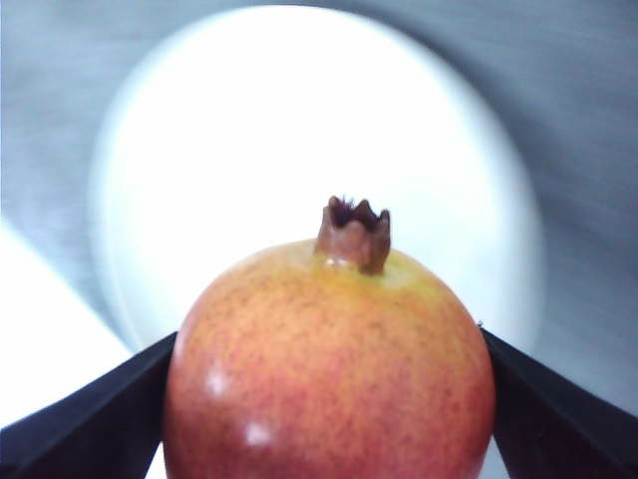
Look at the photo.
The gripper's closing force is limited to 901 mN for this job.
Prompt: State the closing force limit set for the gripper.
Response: 901 mN

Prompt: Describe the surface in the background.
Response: A blurry dark grey surface

Prompt: Is the surface at (466,134) farther from the camera than the pomegranate near (328,369)?
Response: yes

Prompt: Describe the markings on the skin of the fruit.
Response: The skin is covered in small dark speckles.

Prompt: Distance of the surface at (571,34) from the lens in inches? Round it.
Response: 7

Prompt: Determine whether the plate near (298,120) is positioned at a distance of less than 20 inches from the camera.
Response: yes

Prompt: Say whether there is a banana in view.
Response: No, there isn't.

